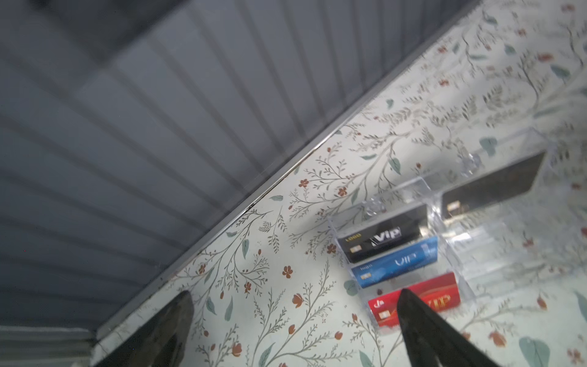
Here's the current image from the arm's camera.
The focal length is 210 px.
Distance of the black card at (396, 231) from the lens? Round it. Depth: 20 cm.
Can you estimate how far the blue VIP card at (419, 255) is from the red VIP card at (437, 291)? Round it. Close to 4 cm.
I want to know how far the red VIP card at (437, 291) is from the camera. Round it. The depth is 20 cm.
